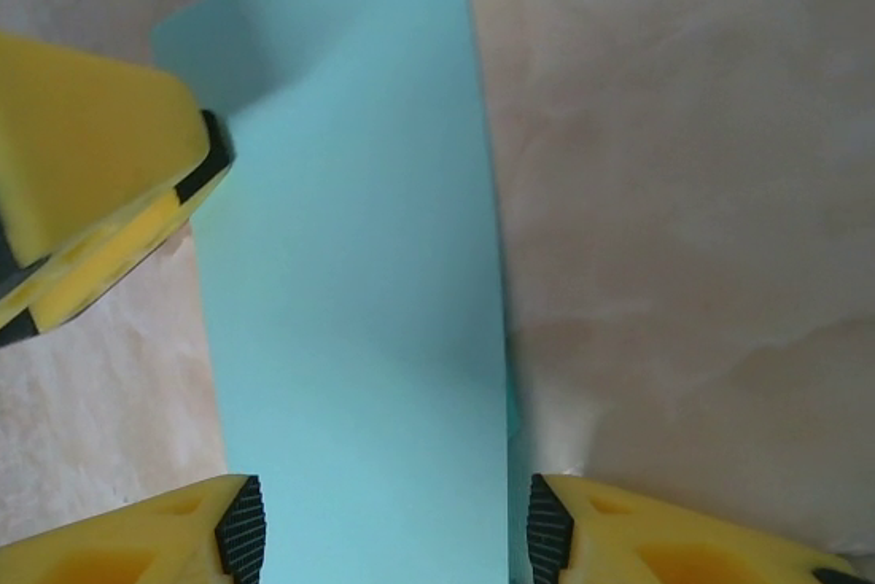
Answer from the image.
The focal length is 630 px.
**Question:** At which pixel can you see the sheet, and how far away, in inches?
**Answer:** (361, 277), 4.9 in

